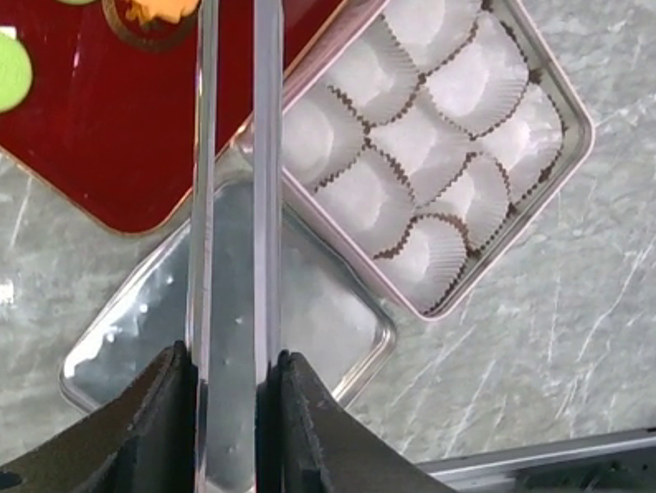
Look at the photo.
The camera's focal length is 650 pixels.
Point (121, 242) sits 15.6 inches from the camera.
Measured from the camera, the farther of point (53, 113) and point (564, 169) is point (564, 169).
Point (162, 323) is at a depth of 16.4 inches.
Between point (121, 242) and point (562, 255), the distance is 14.2 inches.
